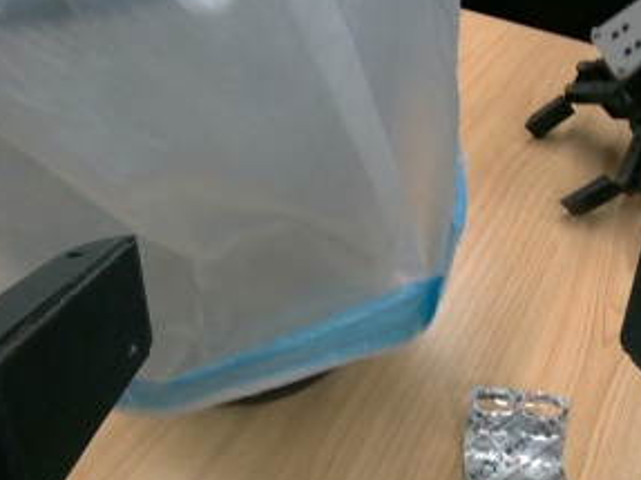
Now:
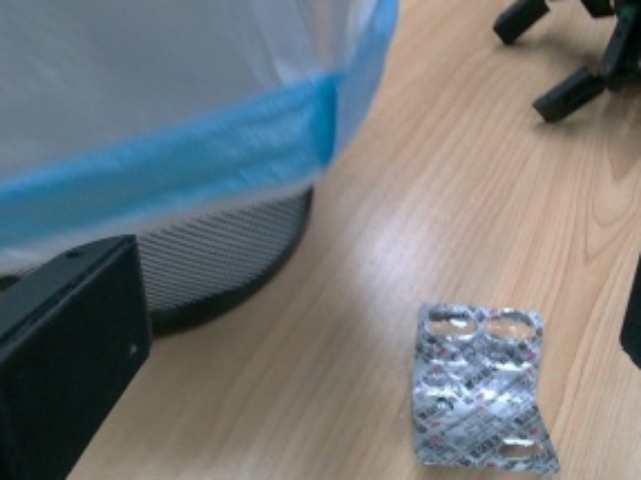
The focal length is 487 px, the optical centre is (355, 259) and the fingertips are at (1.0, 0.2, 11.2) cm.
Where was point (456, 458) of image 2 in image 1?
out of view
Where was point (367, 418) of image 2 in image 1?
[428, 473]
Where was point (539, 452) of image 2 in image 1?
out of view
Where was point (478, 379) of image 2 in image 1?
[516, 447]
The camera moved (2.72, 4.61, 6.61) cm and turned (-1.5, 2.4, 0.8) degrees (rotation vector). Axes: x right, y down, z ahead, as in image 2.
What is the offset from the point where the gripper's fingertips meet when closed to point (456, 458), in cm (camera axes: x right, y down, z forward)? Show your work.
Same point in image 1: out of view, so can't triangulate
Depth by eye: about 18.9 cm
Right of the camera = (x - centre x) * depth / focal length = (456 - 355) * 18.9 / 487 = 3.9 cm
Down from the camera = (y - centre y) * depth / focal length = (458 - 259) * 18.9 / 487 = 7.7 cm
Offset = (right, down, depth) - fingertips = (3.9, 7.7, 18.9) - (1.0, 0.2, 11.2) = (2.9, 7.5, 7.7) cm
Between the fingers? no
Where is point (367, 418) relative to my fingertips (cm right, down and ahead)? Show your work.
Same point in image 1: (428, 473)
Lens distortion: small
Without the rotation = (428, 473) rotated by (1.5, -2.4, -0.8) degrees = (409, 456)
Parallax in x = 409 - 367 = 42 px
Pixels from centre = 409 - 355 = 54 px
Depth = (focal length * move right - pixels from centre * move ahead) / parallax = (487 * 2.72 - 54 * 6.61) / 42 = (1324.64 - 356.94) / 42 = 967.7 / 42 = 23.0 cm
Right of the camera = (x - centre x) * depth / focal length = (367 - 355) * 23.0 / 487 = 0.6 cm
Down from the camera = (y - centre y) * depth / focal length = (418 - 259) * 23.0 / 487 = 7.5 cm
Offset = (right, down, depth) - fingertips = (0.6, 7.5, 23.0) - (1.0, 0.2, 11.2) = (-0.4, 7.3, 11.8) cm
Between the fingers? no
